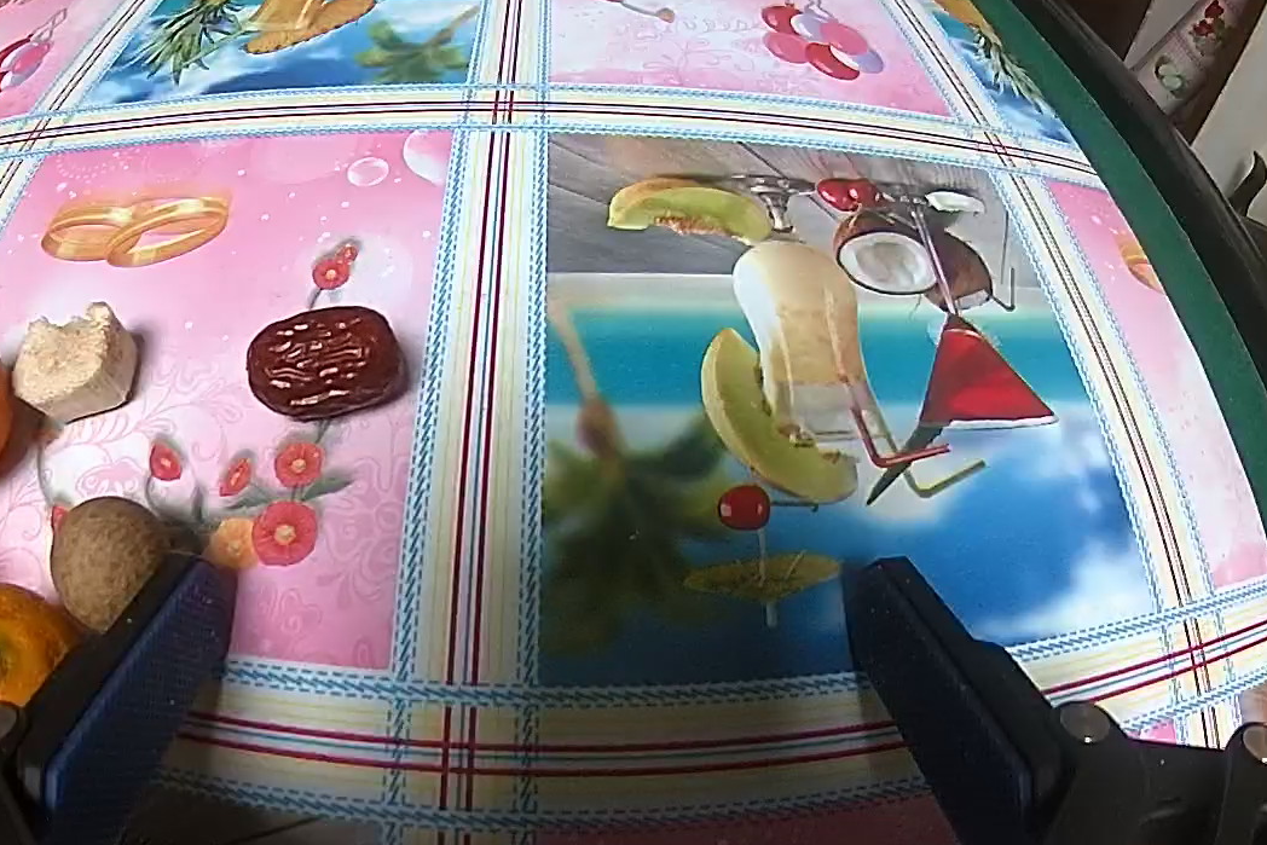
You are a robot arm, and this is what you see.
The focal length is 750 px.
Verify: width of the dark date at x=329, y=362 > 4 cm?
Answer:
no
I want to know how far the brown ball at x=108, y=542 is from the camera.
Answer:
9.5 cm
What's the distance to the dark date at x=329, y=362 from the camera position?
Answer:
12.1 cm
